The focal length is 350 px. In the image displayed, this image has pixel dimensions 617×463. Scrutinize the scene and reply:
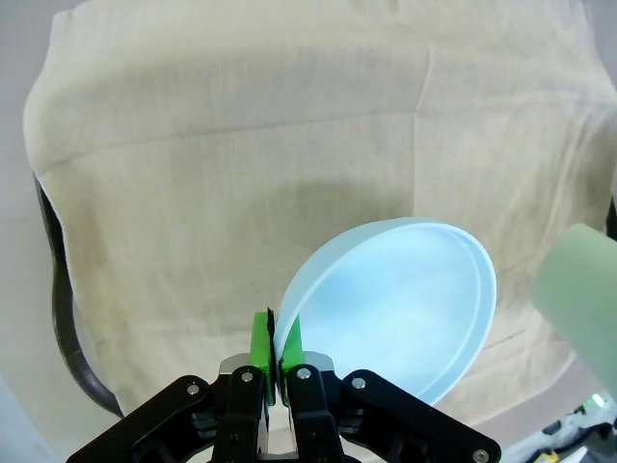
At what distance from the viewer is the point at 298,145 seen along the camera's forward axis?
0.18 metres

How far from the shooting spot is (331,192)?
0.19 meters

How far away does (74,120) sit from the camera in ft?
0.46

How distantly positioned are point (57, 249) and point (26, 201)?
0.146 feet

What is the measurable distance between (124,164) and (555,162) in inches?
11.25

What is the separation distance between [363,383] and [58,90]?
0.603 feet

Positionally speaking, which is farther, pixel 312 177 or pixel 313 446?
pixel 312 177

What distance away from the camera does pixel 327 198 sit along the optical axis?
0.623 ft

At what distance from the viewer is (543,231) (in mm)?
226

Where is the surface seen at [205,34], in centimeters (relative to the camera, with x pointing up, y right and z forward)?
(10.3, -4.8, 15.2)

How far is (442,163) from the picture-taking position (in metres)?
0.19

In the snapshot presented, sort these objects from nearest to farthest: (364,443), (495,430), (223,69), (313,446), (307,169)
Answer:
(313,446) → (364,443) → (223,69) → (307,169) → (495,430)

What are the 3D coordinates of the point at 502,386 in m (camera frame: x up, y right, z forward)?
(-0.135, 0.185, 0.264)

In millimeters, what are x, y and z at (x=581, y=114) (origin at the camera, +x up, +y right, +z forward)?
(95, 215, 194)

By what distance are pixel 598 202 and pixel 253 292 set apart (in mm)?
309

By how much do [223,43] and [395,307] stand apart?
0.512 feet

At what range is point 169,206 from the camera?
0.17 m

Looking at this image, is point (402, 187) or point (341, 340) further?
point (402, 187)

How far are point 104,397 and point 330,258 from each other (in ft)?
0.57

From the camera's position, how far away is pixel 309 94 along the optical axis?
16.7cm

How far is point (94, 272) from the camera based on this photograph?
0.574 ft

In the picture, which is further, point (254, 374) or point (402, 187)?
point (402, 187)

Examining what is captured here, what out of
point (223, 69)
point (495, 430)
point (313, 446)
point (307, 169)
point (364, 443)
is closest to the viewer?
point (313, 446)
